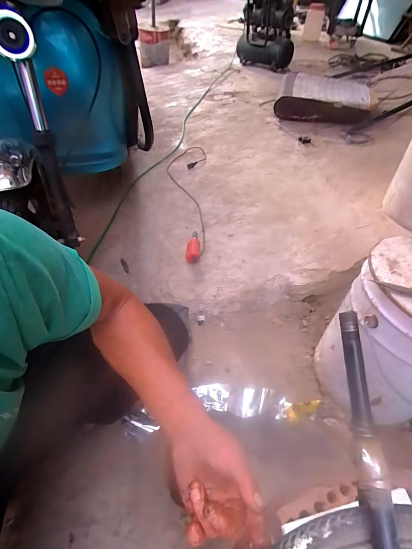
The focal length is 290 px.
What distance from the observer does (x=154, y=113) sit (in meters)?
2.00

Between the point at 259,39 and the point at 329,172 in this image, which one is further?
the point at 259,39

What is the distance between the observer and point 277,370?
0.83 meters

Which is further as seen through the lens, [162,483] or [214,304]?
[214,304]

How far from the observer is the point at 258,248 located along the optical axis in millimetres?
1060

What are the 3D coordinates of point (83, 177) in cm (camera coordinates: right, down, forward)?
(-56.5, -44.6, 135.6)

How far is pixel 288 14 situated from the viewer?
193.0cm

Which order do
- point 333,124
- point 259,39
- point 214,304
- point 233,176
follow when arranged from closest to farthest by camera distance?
point 214,304
point 233,176
point 333,124
point 259,39

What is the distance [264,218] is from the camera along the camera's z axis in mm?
1162

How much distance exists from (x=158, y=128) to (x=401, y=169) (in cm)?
138.4

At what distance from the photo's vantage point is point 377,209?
1.12 m

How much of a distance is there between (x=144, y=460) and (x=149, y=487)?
0.05m

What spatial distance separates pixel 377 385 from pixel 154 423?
1.671 feet

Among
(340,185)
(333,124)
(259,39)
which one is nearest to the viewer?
(340,185)

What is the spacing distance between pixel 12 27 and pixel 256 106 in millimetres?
1626

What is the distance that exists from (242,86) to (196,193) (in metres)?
1.34

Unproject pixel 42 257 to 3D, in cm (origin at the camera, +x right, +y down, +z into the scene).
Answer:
(-15.0, -1.6, 27.1)

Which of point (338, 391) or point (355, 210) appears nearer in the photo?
point (338, 391)

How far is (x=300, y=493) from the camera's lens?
0.59 m

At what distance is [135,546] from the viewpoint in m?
0.58

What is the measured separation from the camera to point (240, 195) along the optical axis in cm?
126.8

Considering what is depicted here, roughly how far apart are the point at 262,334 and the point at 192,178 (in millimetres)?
832

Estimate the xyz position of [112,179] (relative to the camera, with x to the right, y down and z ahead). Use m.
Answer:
(-0.449, -0.458, 1.419)
